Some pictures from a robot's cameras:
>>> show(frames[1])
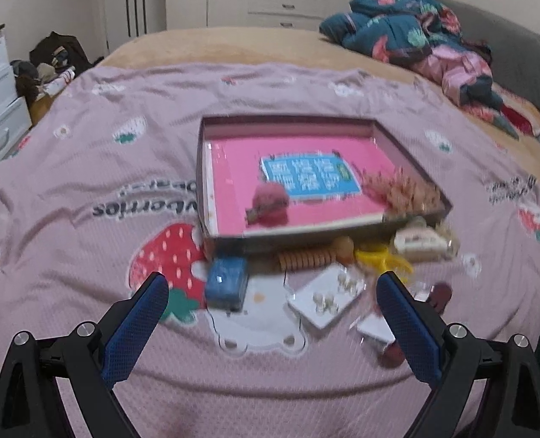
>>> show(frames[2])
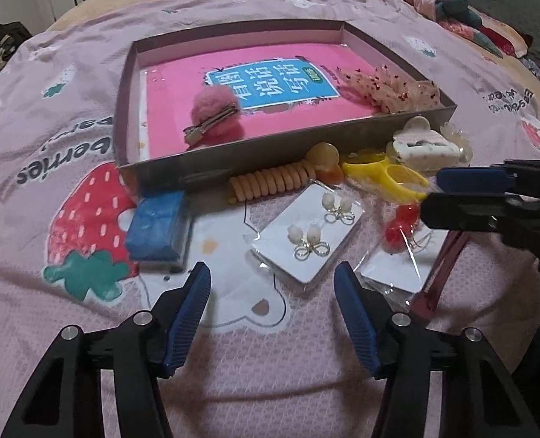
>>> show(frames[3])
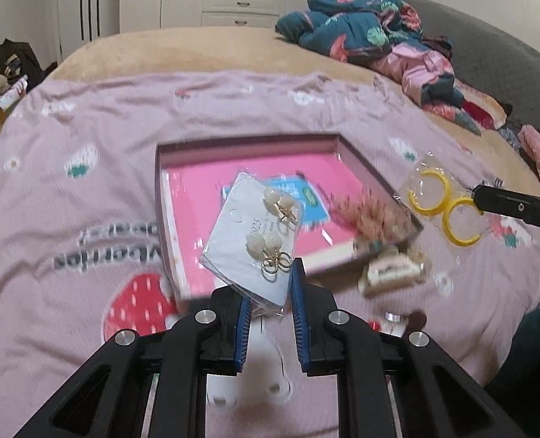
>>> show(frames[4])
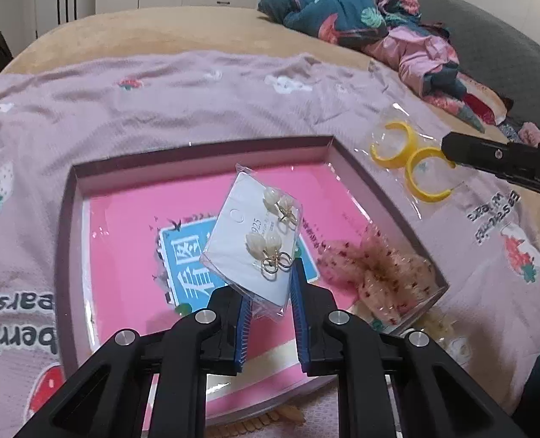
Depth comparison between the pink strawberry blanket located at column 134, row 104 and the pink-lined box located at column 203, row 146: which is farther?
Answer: the pink strawberry blanket
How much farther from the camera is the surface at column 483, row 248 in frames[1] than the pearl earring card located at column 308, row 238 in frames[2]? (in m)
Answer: 0.132 m
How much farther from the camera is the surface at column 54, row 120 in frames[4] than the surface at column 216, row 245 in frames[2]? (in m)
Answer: 0.110 m
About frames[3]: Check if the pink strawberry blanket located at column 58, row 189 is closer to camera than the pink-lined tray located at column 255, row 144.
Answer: yes
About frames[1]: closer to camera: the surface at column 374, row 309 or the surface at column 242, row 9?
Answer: the surface at column 374, row 309
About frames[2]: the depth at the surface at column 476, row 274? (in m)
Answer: 0.146 m
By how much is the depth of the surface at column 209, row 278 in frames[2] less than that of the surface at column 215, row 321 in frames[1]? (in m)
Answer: 0.078 m
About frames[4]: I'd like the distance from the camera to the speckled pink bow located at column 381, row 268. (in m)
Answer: 0.213 m
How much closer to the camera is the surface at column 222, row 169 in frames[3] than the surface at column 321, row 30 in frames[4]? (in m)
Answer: 0.513 m
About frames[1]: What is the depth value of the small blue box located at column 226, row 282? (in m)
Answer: 0.208 m
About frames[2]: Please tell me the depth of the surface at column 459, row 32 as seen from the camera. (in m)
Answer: 0.549 m
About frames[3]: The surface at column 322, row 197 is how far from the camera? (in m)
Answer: 0.358 m
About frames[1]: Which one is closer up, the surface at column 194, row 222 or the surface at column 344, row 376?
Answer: the surface at column 344, row 376
